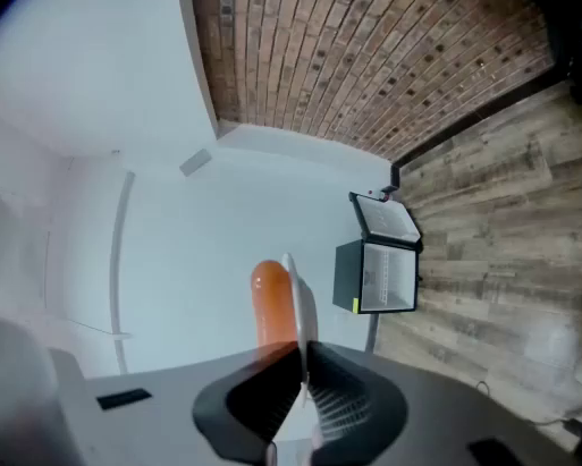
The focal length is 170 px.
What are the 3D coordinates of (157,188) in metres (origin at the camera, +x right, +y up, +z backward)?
(-0.949, 0.331, -1.056)

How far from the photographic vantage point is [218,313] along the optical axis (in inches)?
39.28

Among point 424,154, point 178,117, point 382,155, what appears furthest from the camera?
point 382,155

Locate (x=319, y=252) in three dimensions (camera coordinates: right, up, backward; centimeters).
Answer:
(19.5, -13.2, -115.6)

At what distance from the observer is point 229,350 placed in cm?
96.5

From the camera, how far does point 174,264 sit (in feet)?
3.289

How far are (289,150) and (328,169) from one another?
0.294 m

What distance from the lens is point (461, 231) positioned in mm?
653

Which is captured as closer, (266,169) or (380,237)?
(380,237)

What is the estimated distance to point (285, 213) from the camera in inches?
45.76

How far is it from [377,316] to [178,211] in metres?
1.670

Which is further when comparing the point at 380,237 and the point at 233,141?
the point at 233,141

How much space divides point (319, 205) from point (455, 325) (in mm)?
1120

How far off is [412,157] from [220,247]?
4.904 ft

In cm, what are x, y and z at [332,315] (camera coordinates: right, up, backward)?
(29.7, -59.4, -110.8)

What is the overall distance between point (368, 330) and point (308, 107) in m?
1.593

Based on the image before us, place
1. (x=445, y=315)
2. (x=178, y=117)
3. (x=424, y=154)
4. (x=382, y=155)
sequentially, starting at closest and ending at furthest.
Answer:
(x=445, y=315) < (x=178, y=117) < (x=424, y=154) < (x=382, y=155)

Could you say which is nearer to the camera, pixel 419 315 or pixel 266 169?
pixel 419 315

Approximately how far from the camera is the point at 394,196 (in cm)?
126.0

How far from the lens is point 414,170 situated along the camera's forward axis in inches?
41.23

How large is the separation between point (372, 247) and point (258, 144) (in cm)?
95.2

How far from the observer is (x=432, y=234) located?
84.2cm

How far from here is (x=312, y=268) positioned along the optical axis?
113.3 cm
